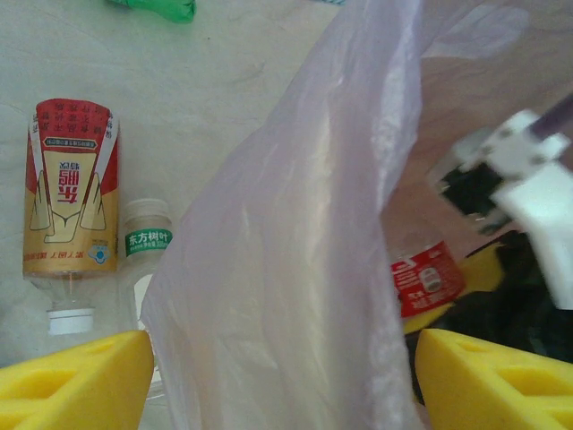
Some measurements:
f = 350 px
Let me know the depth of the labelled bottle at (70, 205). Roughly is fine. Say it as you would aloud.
twenty-six centimetres
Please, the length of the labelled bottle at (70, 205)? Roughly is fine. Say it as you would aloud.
eighteen centimetres
